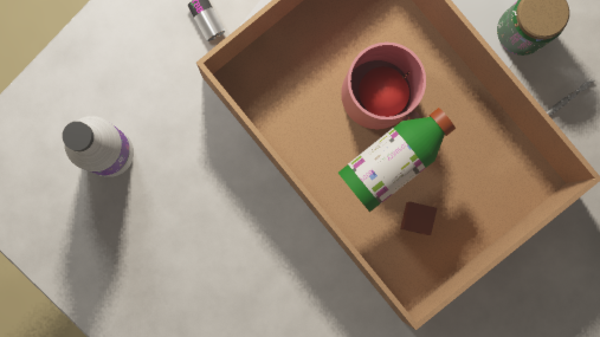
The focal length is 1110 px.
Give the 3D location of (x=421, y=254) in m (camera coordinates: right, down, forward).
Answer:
(0.145, 0.103, 1.338)

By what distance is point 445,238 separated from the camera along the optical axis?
134.0cm

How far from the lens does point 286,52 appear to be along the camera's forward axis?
1348 millimetres

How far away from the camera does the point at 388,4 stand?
4.445 ft

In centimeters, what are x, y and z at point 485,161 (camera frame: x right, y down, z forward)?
(22.1, -0.8, 134.7)

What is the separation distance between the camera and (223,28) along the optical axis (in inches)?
52.41

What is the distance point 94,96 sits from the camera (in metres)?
1.34

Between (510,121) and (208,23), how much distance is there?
379 millimetres

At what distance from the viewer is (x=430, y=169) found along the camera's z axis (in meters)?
1.34

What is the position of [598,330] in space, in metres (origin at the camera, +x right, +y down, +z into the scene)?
(0.352, 0.192, 1.343)

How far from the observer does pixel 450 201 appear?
4.406 feet

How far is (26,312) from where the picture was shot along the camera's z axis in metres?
1.92

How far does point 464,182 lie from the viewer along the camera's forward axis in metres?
1.34
